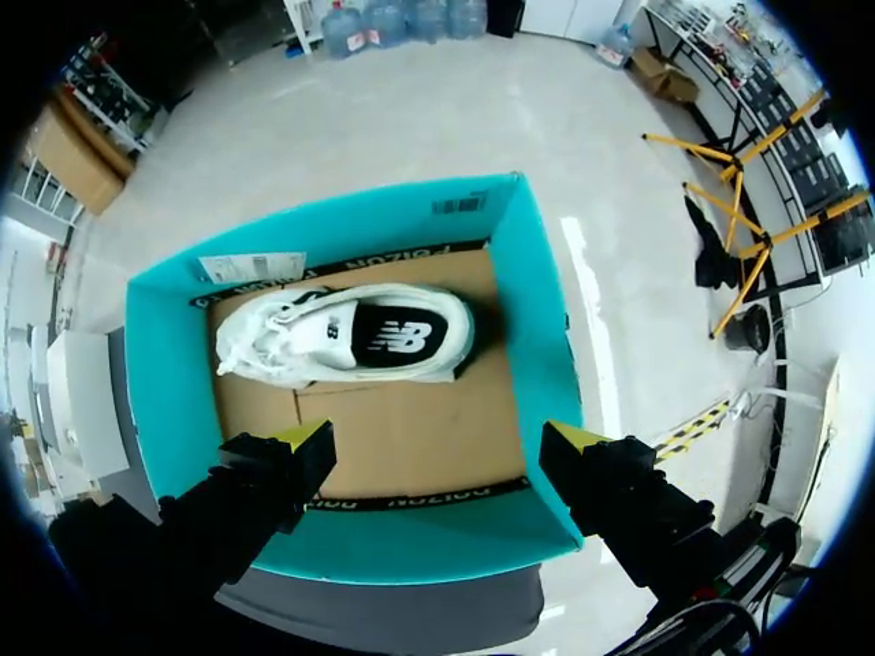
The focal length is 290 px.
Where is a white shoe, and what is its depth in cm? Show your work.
Pixel: (349, 335)
Edge pixels: (343, 290), (348, 382)
Span in pixels = sqrt((348 - 343)^2 + (382 - 290)^2) = 92 px
Actual span ≈ 7.4 cm
Distance from the camera = focal length * actual span / span in pixels = 290 * 7.4 / 92 = 23.3 cm
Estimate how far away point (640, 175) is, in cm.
120.7
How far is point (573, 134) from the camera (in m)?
1.23
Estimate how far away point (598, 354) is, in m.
1.09
